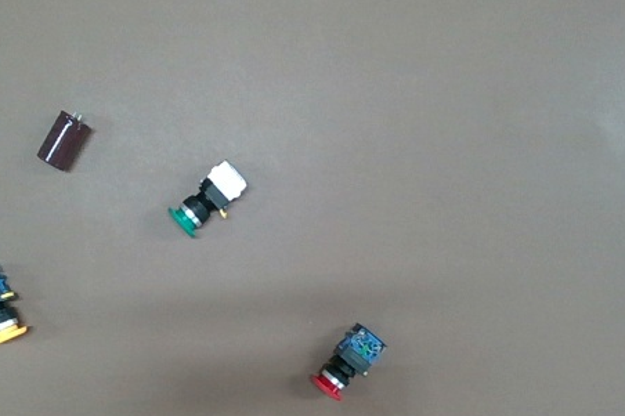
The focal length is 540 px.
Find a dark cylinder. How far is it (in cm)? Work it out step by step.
Pixel: (65, 140)
Endpoints: (50, 165), (79, 116)
Span in the image = sqrt((79 - 50)^2 + (165 - 116)^2) = 57 px
Physical span: about 5.4 cm
Distance = focal length * physical span / span in the image = 540 * 5.4 / 57 = 51.2 cm
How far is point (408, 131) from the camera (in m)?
0.545
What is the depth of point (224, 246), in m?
0.555
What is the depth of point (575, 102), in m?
0.547
